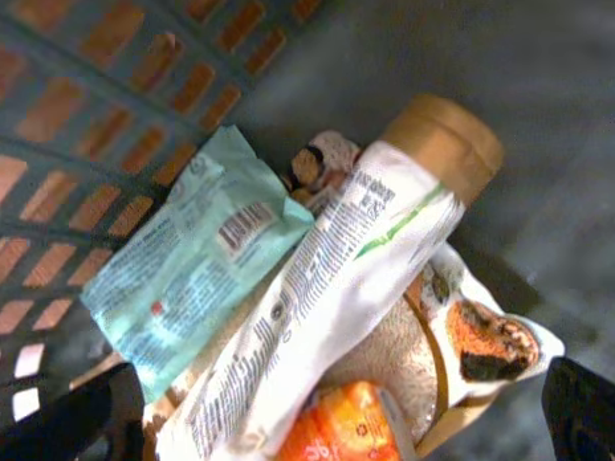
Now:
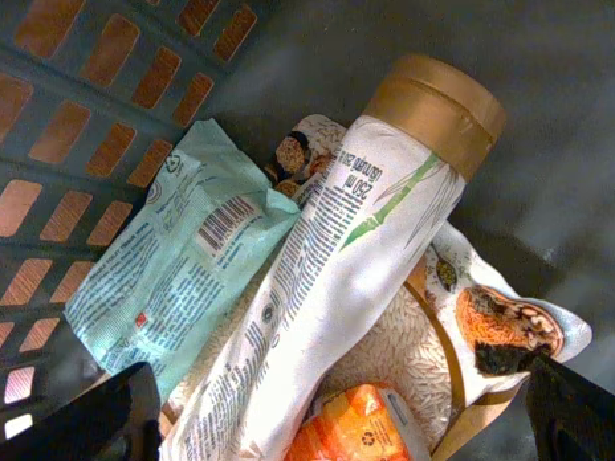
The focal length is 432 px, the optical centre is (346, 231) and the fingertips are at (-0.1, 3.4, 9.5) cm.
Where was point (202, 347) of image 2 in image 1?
[209, 338]
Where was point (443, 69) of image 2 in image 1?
[453, 109]
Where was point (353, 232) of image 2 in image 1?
[365, 246]
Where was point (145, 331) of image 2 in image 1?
[160, 319]
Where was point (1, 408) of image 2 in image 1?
[12, 381]
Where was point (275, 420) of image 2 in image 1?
[283, 406]
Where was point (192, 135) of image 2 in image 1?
[217, 141]
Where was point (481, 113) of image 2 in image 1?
[484, 150]
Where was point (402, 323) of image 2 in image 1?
[397, 329]
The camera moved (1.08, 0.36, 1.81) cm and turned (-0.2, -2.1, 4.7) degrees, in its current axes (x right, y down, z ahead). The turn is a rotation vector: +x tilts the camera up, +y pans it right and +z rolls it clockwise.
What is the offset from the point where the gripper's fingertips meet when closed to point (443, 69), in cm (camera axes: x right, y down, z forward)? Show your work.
In image 1: (453, 109)
Lens distortion: small
Without the rotation = (453, 109) rotated by (0.2, 2.1, -4.7) degrees = (459, 97)
Parallax in y = 97 - 69 = 28 px
Pixels from centre = 97 - 231 = -134 px
Depth = (focal length · move down - pixels from centre · move ahead) / parallax = (432 · 0.36 - (-134) · 1.81) / 28 = (155.52 - (-242.54)) / 28 = 398.06 / 28 = 14.2 cm
Right of the camera = (x - centre x) · depth / focal length = (443 - 346) · 14.2 / 432 = 3.2 cm
Down from the camera = (y - centre y) · depth / focal length = (69 - 231) · 14.2 / 432 = -5.3 cm
From the fingertips = (right, down, depth) - fingertips = (3.2, -5.3, 14.2) - (-0.1, 3.4, 9.5) = (3.3, -8.7, 4.7) cm
Between the fingers? no
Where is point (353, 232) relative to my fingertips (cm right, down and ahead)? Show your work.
In image 1: (365, 246)
Lens distortion: small
Without the rotation = (365, 246) rotated by (0.2, 2.1, -4.7) degrees = (382, 242)
Parallax in x = 382 - 353 = 29 px
Pixels from centre = 382 - 346 = 36 px
Depth = (focal length · move right - pixels from centre · move ahead) / parallax = (432 · 1.08 - 36 · 1.81) / 29 = (466.56 - 65.16) / 29 = 401.4 / 29 = 13.8 cm
Right of the camera = (x - centre x) · depth / focal length = (353 - 346) · 13.8 / 432 = 0.2 cm
Down from the camera = (y - centre y) · depth / focal length = (232 - 231) · 13.8 / 432 = 0.0 cm
From the fingertips = (right, down, depth) - fingertips = (0.2, 0.0, 13.8) - (-0.1, 3.4, 9.5) = (0.3, -3.4, 4.3) cm
Between the fingers? no
